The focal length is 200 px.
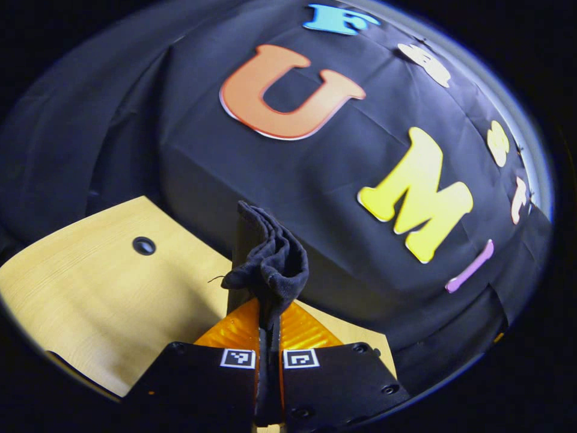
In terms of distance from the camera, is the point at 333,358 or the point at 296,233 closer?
the point at 333,358

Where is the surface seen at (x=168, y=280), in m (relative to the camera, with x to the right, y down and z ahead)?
(-0.224, 0.137, 0.292)

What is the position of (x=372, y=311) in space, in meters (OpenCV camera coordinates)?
(0.305, 0.376, 0.559)

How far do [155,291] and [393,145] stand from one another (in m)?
0.619

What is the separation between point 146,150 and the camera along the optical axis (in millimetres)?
430

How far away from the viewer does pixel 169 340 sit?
190 mm

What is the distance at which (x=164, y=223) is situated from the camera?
1.348 feet

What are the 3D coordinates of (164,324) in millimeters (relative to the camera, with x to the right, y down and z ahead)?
(-192, 194, 210)

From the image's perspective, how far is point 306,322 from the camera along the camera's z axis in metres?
0.091

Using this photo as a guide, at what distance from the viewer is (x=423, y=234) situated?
1.504ft

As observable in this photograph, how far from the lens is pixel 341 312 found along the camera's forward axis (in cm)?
56.7

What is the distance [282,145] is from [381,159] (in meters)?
0.239

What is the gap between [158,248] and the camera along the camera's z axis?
333 millimetres

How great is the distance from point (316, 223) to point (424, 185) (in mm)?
323

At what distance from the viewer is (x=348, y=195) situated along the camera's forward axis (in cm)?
43.7

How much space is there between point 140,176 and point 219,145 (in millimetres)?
303

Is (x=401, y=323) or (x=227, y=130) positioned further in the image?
(x=401, y=323)

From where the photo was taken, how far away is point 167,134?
397 millimetres

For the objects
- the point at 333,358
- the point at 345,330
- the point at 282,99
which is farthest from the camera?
the point at 345,330

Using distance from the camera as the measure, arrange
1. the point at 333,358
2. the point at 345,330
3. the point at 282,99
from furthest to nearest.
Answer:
the point at 345,330 → the point at 282,99 → the point at 333,358

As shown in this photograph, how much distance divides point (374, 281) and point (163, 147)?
745mm

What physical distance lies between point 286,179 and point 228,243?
0.812 ft
